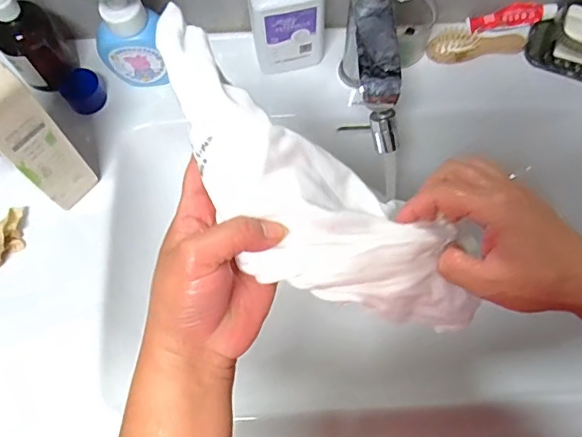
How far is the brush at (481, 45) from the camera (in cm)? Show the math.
Opposite edges: (426, 53), (525, 37)
Physical size across the line of sight ≈ 12.7 cm
Apparent size = √((525 - 426)² + (53 - 37)²) = 100 px
Focal length ≈ 510 px
Distance from the camera = focal length × physical size / apparent size = 510 × 12.7 / 100 = 64.8 cm
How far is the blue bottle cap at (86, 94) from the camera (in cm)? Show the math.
Opposite edges: (59, 91), (106, 91)
Physical size across the line of sight ≈ 5.8 cm
Apparent size = 106 - 59 = 47 px
Distance from the camera = focal length × physical size / apparent size = 510 × 5.8 / 47 = 62.9 cm
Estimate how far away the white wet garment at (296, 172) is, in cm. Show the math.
Opposite edges: (156, 45), (480, 303)
Physical size across the line of sight ≈ 27.2 cm
Apparent size = √((480 - 156)² + (303 - 45)²) = 414 px
Distance from the camera = focal length × physical size / apparent size = 510 × 27.2 / 414 = 33.5 cm
